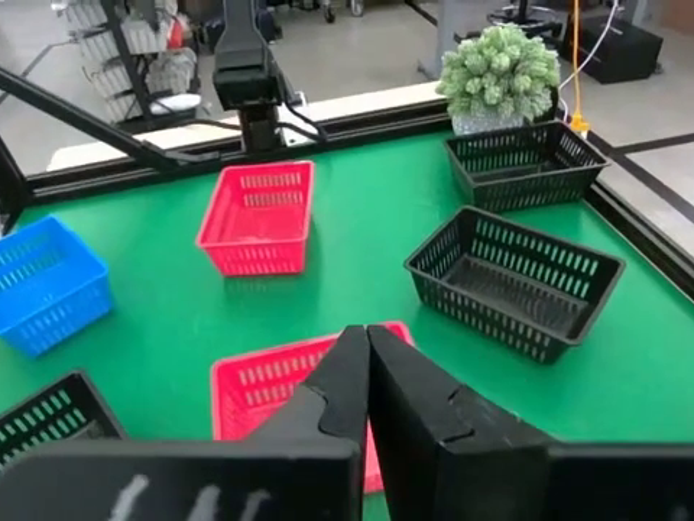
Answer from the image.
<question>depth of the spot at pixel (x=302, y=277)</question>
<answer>Approximately 49.2cm.</answer>
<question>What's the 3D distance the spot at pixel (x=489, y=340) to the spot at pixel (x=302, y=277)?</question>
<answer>I'd say 19.4cm.</answer>
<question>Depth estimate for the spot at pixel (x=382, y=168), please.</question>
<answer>I'd say 63.7cm.</answer>
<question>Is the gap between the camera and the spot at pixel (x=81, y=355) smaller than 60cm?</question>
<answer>Yes.</answer>
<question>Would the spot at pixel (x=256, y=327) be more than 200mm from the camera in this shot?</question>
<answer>Yes.</answer>
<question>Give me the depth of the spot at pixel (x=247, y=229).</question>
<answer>Looks like 55.5cm.</answer>
